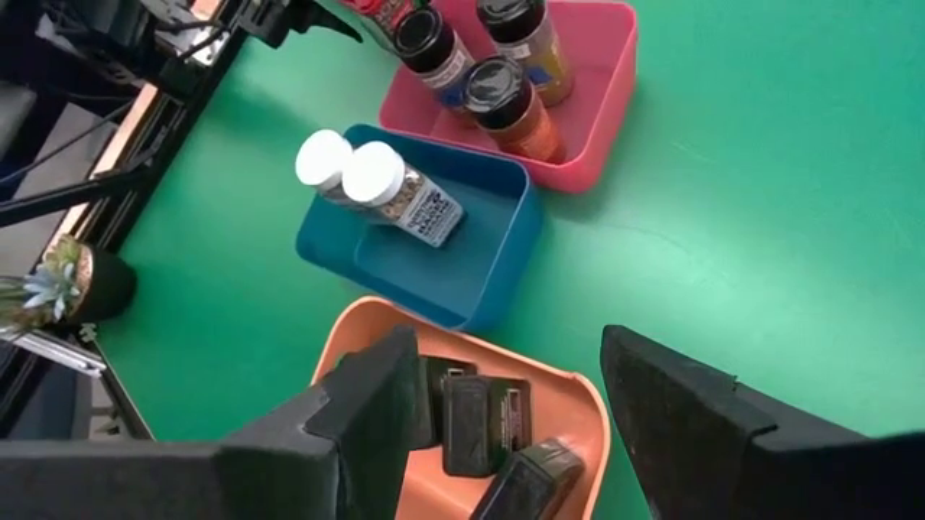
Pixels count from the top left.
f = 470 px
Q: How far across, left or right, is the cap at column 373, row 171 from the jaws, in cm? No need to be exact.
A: Left 8 cm
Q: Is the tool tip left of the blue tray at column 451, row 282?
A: No
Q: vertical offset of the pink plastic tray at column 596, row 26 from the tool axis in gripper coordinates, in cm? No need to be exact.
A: Up 10 cm
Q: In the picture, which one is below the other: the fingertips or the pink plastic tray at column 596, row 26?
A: The fingertips
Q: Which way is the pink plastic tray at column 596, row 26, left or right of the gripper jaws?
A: Right
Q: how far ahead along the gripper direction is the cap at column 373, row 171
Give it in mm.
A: About 234 mm
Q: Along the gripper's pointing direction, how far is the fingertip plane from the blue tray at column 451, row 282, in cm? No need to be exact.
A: About 27 cm
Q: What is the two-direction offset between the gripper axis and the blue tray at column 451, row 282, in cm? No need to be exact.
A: Left 2 cm; down 10 cm
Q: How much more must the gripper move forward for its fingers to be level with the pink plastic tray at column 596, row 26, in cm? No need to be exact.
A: About 29 cm
